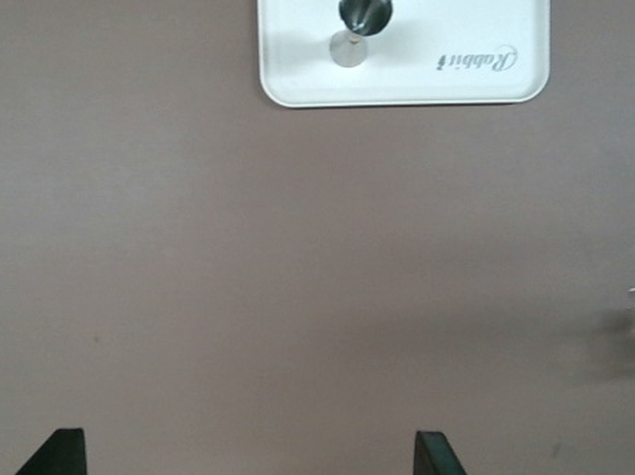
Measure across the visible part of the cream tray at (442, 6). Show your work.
Actual size ≈ 31.2 cm
Endpoints: (257, 6), (549, 6)
Size in pixels = 549 − 257 = 292 px
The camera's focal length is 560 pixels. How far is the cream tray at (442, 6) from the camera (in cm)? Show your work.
Depth = focal length × actual size ÷ size in pixels = 560 × 31.2 ÷ 292 = 59.8 cm
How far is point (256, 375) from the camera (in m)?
0.619
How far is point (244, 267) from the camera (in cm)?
60.8
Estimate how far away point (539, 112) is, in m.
0.604
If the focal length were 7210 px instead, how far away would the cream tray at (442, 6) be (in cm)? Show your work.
Depth = focal length × actual size ÷ size in pixels = 7210 × 31.2 ÷ 292 = 770.4 cm
